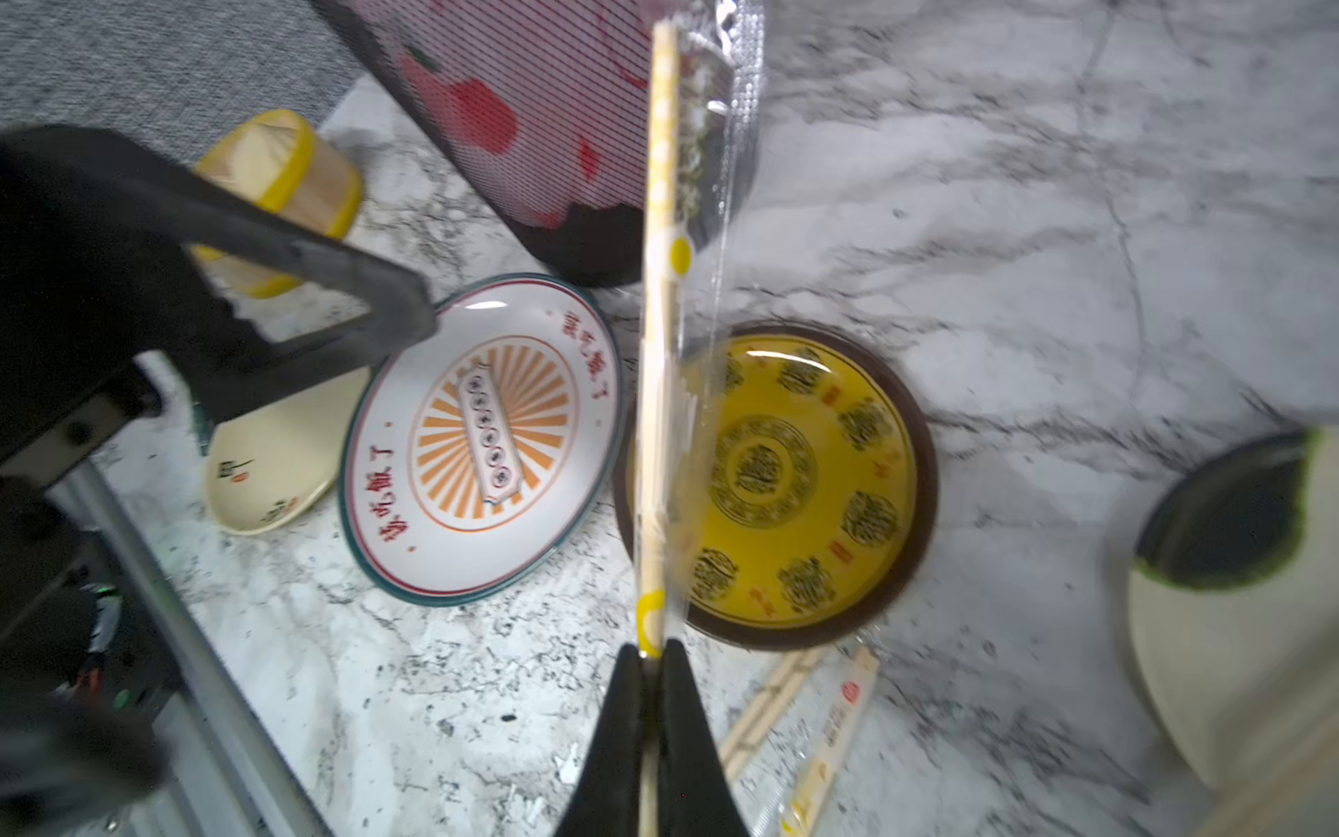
The photo shows the cream plate located at <272, 466>, relative to the yellow plate located at <825, 486>, on the left.
Horizontal move in the image needed to bring the yellow plate located at <825, 486> to the white plate located at <457, 503>: left.
the depth move for the yellow plate located at <825, 486> to reach the cream plate located at <272, 466>, relative to the camera, is farther
